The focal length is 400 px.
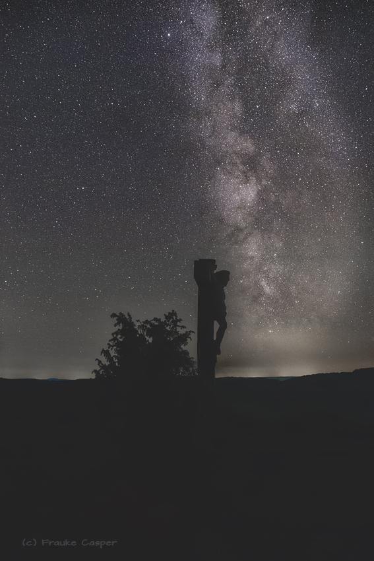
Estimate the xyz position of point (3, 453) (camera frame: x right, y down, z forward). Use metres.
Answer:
(-5.14, 4.86, 11.30)

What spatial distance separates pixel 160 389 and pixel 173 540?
313 inches

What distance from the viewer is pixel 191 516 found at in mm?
6809

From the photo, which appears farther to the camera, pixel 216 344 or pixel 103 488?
pixel 216 344

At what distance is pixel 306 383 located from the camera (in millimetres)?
48906

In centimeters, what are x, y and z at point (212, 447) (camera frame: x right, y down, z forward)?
(70, 454, 1098)

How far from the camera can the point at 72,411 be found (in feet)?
57.2

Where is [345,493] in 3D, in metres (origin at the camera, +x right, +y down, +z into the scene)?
(3.25, 4.35, 8.24)

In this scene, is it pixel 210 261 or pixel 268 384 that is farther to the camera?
pixel 268 384

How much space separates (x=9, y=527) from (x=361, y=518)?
5.72 metres

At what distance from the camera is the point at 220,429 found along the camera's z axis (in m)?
12.0

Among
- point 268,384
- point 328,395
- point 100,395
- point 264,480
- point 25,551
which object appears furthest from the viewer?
point 268,384

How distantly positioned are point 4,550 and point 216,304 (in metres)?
8.52

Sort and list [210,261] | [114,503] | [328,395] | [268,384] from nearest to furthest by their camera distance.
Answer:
[114,503], [210,261], [328,395], [268,384]

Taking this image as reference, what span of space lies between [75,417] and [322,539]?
1253cm

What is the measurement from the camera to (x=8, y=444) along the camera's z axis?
12273mm

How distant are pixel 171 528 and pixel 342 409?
2407 centimetres

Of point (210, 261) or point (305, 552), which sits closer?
point (305, 552)

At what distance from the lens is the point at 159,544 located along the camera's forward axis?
5.69 metres

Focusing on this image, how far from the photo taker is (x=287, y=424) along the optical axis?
15062 millimetres

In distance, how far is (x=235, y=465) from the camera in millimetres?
10328

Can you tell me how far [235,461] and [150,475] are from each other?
8.46 ft

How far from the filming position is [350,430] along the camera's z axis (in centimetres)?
1529
